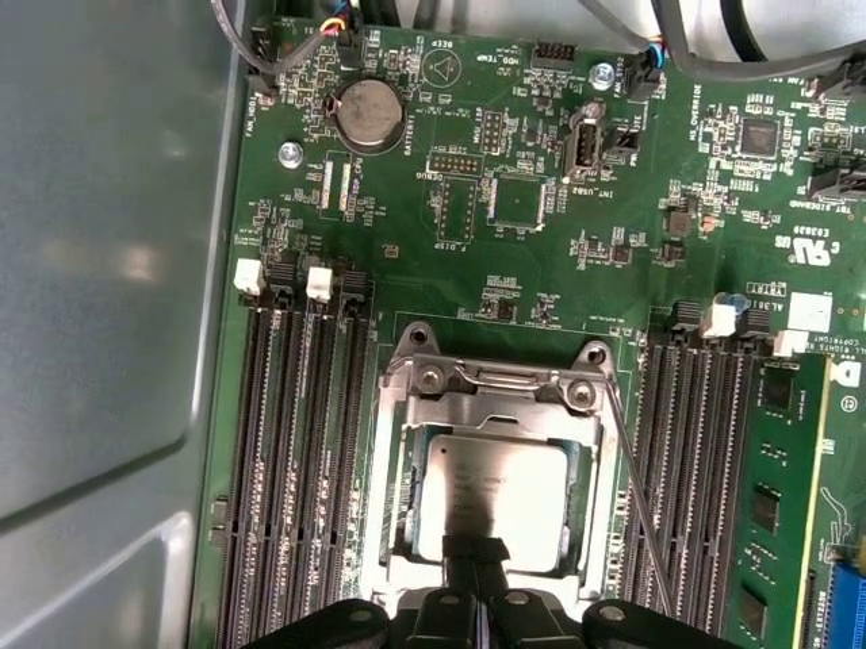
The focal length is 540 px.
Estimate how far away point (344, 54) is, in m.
0.162
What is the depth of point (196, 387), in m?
0.162
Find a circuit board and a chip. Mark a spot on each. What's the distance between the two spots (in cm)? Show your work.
Circuit board: at (467, 229), depth ≈ 16.8 cm
Chip: at (759, 135), depth ≈ 16.7 cm
Offset in the image plane ≈ 9.7 cm
Depth offset = 16.8 − 16.7 = 0.1 cm
Total distance = √(offset in the image plane² + depth offset²) = √(9.7² + 0.1²) = 9.7 cm
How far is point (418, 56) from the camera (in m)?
0.168
